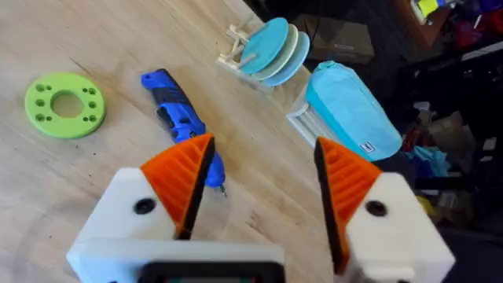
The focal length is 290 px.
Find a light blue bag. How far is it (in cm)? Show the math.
Pixel: (339, 97)
Endpoints: (331, 129), (372, 96)
Span in pixels = √((372 − 331)² + (129 − 96)²) = 53 px
Physical span ≈ 9.7 cm
Distance = focal length × physical span / span in pixels = 290 × 9.7 / 53 = 53.1 cm
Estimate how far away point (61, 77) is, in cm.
38.0
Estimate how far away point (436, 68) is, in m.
2.304
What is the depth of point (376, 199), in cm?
12.3
